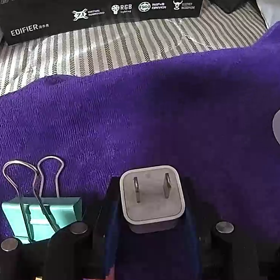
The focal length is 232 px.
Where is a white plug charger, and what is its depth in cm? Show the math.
Location: (150, 195)
Opposite edges: (121, 199), (182, 191)
Span in the image = sqrt((182 - 121)**2 + (199 - 191)**2) = 62 px
Actual span ~ 2.7 cm
Depth = focal length * actual span / span in the image = 232 * 2.7 / 62 = 10.1 cm
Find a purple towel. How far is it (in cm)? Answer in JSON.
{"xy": [192, 108], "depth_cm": 15.1}
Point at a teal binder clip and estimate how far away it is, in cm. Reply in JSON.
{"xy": [41, 212], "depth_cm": 9.8}
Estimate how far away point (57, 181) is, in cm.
12.4
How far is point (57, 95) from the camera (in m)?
0.121
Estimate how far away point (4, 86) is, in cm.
17.1
